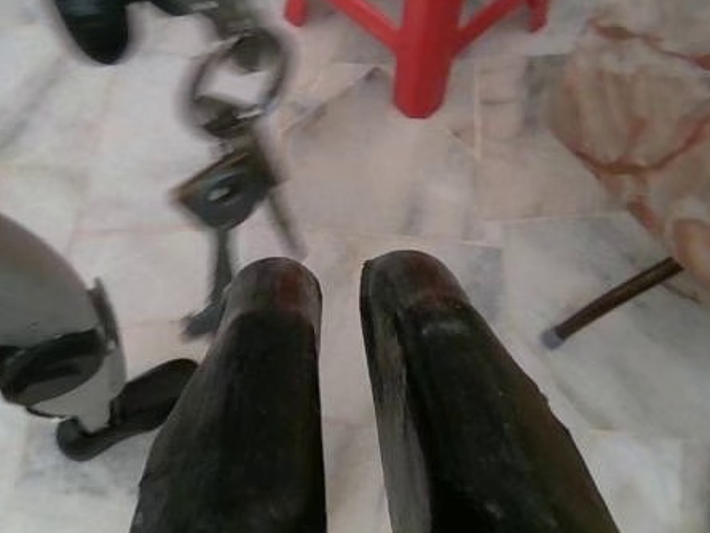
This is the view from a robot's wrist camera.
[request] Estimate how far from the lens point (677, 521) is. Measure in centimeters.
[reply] It's about 80.0cm away.
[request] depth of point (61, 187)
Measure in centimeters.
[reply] It's 95.9cm away.
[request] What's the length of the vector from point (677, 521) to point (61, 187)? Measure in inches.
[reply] About 37.6in, straight-line.
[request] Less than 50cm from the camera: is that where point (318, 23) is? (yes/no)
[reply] No
